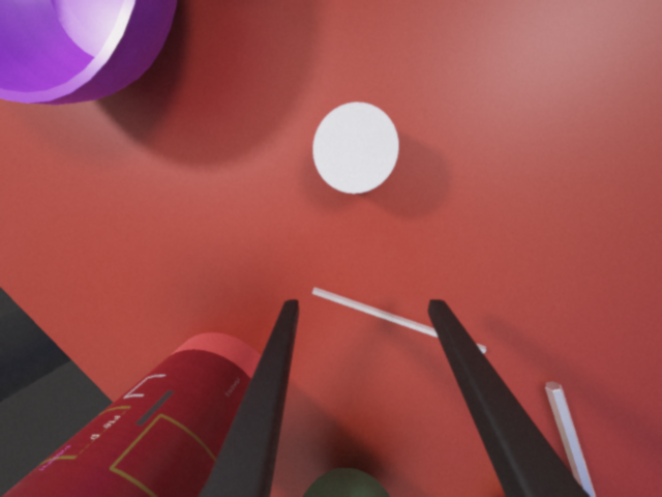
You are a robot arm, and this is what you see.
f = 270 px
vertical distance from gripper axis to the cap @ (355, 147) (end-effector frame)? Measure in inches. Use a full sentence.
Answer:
The vertical component of the cap @ (355, 147)'s offset from the gripper axis, in the wrist image, is 2.0 in up.
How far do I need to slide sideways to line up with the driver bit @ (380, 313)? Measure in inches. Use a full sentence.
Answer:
The left/right gap between the gripper fingers and the driver bit @ (380, 313) measures 0.4 in to the right.
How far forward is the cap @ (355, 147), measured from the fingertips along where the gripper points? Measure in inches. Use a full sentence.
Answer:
Only counting the approach direction, the cap @ (355, 147) is forward of the fingertip plane by 0.9 in.
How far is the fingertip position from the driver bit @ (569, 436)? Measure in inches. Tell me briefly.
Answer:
Distance from the fingertips to the driver bit @ (569, 436): 4.6 in.
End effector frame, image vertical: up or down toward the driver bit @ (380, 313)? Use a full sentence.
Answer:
Seen from the hand camera, aiming at the driver bit @ (380, 313) calls for a shift down.
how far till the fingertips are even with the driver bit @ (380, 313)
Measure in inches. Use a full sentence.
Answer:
Measured along the approach axis, the fingertips are short of the driver bit @ (380, 313) by 0.8 in.
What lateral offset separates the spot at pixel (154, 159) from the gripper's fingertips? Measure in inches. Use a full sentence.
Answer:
The TCP must translate sideways to align with the spot at pixel (154, 159), by 3.8 in to the left.
